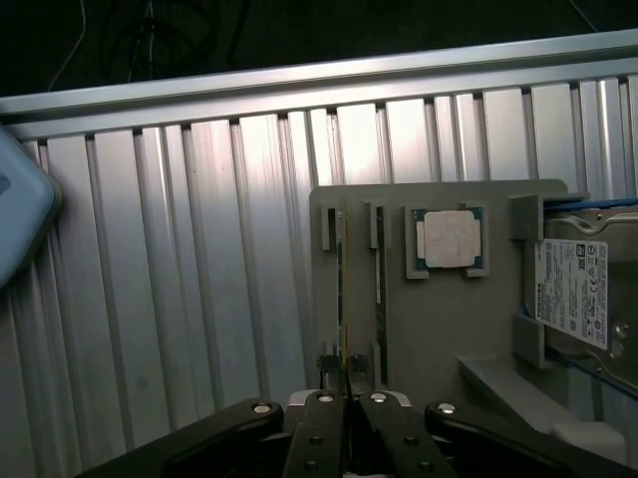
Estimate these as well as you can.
the spot at pixel (190, 65) camera depth	113 cm
depth to the spot at pixel (22, 28)	116 cm
depth reading for the spot at pixel (69, 78)	116 cm
